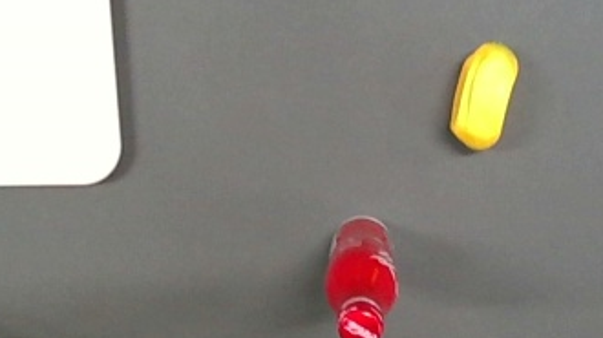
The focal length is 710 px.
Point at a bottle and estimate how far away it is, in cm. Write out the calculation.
Location: (359, 278)
Edges: (326, 284), (397, 284)
Apparent span = 397 - 326 = 71 px
Physical span ≈ 4.8 cm
Distance = focal length · physical span / apparent span = 710 · 4.8 / 71 = 48.0 cm
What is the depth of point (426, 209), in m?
0.596
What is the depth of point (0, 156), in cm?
59.5
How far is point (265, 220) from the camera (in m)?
0.602
